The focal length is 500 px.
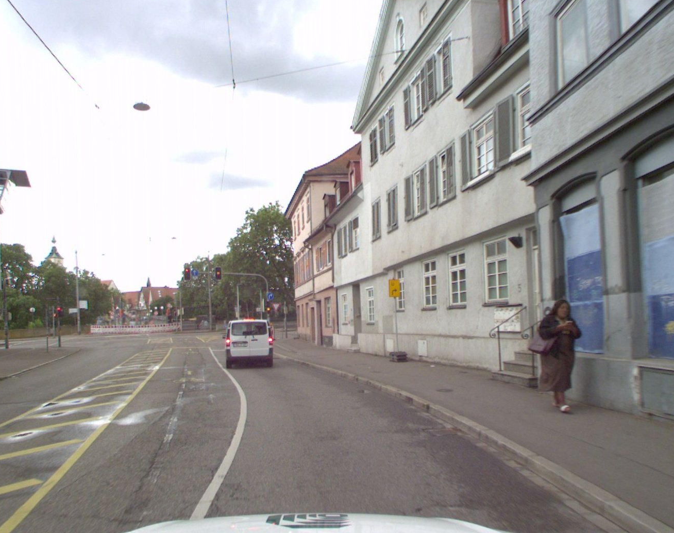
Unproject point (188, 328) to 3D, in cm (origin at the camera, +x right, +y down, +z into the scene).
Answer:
(-1850, 753, 6005)

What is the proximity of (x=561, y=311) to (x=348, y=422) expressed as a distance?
364 centimetres

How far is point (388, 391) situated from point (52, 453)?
7.06 metres

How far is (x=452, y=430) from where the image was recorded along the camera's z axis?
716 centimetres

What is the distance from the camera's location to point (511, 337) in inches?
482

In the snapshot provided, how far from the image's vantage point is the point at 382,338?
2106 centimetres

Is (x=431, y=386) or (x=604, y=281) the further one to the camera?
(x=431, y=386)

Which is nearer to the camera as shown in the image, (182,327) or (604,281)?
(604,281)

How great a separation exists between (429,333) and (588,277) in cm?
900

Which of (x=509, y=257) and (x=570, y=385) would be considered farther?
(x=509, y=257)

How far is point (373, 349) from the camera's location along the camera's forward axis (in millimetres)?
22024

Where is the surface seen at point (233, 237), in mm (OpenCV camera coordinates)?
(-13964, -3678, 66165)

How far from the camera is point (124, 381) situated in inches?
576

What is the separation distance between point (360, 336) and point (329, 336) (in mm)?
6958

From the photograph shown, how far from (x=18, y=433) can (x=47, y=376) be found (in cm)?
1289

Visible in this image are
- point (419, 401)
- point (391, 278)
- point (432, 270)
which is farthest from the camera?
point (391, 278)

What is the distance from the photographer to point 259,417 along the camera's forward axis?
817cm

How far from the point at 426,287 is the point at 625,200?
10.9 metres

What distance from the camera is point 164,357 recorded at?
26239 millimetres

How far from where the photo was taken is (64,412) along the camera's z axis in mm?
8935

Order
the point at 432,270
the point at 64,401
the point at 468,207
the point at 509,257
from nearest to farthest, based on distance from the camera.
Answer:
the point at 64,401 → the point at 509,257 → the point at 468,207 → the point at 432,270

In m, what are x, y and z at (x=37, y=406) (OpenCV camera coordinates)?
(-6.50, 2.98, 10.09)

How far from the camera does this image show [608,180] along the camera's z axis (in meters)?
7.43
